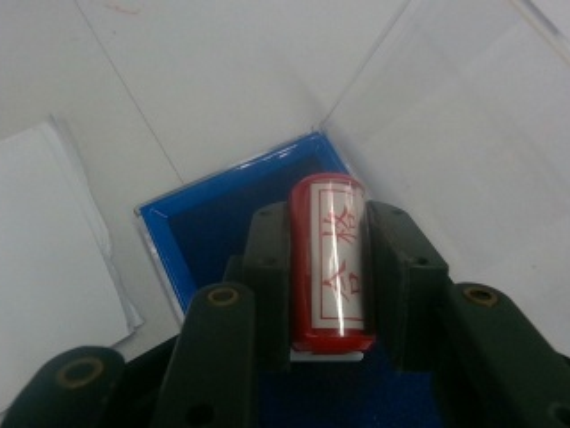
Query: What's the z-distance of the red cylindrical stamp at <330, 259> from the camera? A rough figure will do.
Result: 9 centimeters
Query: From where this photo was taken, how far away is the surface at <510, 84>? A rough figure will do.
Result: 20 centimeters
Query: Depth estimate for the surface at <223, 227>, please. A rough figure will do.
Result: 15 centimeters
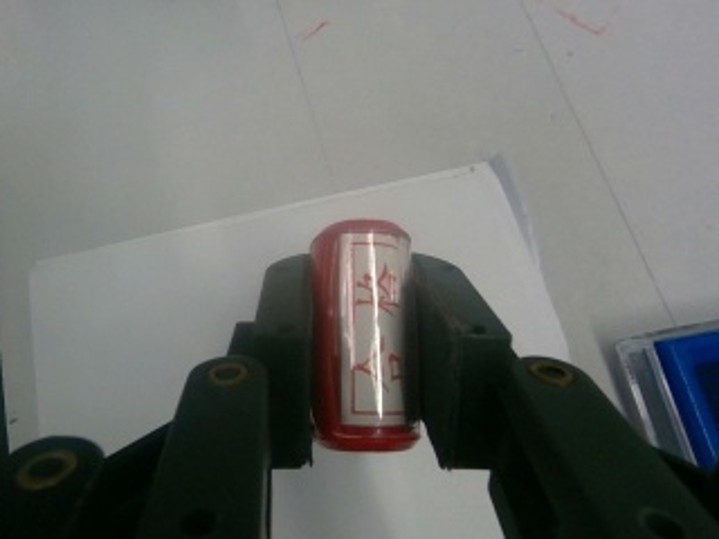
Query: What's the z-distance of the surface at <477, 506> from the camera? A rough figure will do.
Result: 14 centimeters
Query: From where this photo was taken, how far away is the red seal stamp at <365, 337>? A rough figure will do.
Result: 9 centimeters
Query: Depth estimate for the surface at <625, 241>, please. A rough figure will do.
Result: 17 centimeters
